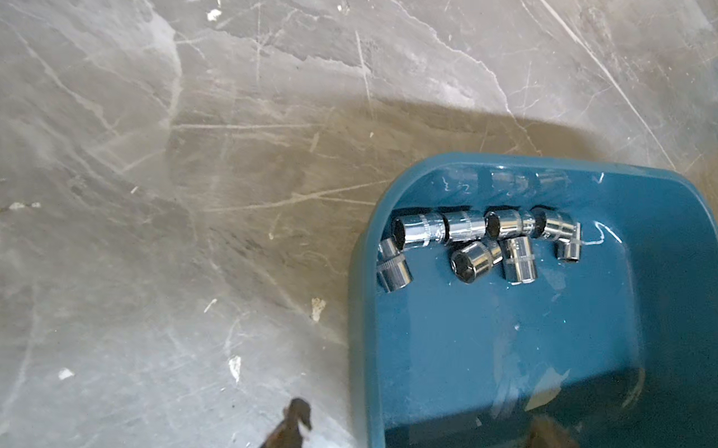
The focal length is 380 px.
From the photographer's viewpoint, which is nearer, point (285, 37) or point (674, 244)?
point (285, 37)

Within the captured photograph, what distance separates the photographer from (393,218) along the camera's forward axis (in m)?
0.21

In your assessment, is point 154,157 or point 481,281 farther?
point 481,281

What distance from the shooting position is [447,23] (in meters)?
0.25

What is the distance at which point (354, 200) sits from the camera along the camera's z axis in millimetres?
209

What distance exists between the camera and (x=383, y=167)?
0.713ft

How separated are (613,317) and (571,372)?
5.7cm

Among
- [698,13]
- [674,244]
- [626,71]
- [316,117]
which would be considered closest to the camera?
[316,117]

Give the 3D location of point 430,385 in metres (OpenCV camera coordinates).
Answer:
(0.040, 0.083, 0.202)

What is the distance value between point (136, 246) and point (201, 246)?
0.080 feet

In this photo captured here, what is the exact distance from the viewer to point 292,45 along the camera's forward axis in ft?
0.69

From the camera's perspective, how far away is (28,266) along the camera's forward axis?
0.17m

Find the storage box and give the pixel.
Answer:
(361, 309)

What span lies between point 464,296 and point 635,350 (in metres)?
0.15

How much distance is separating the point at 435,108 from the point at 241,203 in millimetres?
128

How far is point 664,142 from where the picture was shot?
0.31 metres

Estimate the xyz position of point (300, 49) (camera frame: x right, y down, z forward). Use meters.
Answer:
(-0.030, -0.089, 0.212)

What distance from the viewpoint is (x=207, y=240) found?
0.18 meters
